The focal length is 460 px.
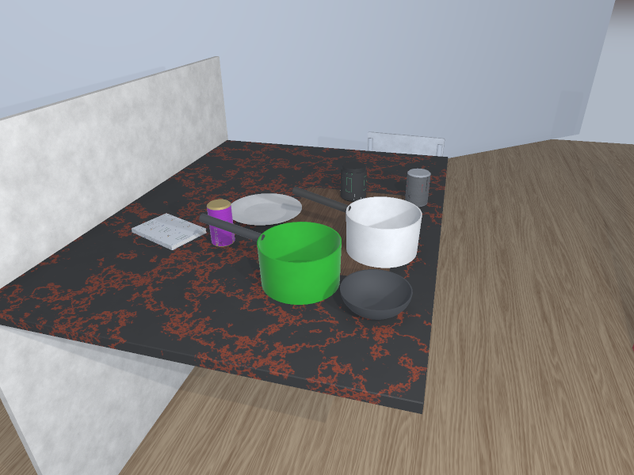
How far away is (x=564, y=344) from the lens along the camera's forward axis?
2.264 metres

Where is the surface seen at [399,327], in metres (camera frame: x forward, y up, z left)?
(0.982, -0.193, -0.178)

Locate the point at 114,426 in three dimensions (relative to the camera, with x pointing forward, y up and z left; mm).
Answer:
(1629, -672, 720)

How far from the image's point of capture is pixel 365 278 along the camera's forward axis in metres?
1.088

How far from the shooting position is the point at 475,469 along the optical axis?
1.687 meters

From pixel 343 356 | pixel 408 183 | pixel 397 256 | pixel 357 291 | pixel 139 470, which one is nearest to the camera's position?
pixel 343 356

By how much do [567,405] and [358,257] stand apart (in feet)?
4.483

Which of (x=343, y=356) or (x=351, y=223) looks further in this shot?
(x=351, y=223)

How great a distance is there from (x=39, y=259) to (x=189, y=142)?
816 mm

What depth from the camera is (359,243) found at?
1183mm

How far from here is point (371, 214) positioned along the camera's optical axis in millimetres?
1325

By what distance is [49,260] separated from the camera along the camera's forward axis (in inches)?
48.78

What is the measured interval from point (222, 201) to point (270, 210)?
0.244 m

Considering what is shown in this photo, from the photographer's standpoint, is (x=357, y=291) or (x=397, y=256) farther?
(x=397, y=256)

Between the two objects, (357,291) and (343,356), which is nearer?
(343,356)

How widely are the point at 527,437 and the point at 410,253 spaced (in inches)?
44.26

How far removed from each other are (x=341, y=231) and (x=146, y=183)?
753mm

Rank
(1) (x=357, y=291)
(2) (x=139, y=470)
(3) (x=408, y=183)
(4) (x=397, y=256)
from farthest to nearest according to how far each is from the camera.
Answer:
(2) (x=139, y=470) > (3) (x=408, y=183) > (4) (x=397, y=256) > (1) (x=357, y=291)

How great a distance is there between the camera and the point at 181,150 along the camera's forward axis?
183.1 centimetres

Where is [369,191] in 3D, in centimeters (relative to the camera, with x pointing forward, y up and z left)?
(163.3, 16.5, -18.8)

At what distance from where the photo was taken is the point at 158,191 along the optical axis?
165.5cm

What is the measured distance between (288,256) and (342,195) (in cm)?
43.1

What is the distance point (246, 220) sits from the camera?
4.646ft
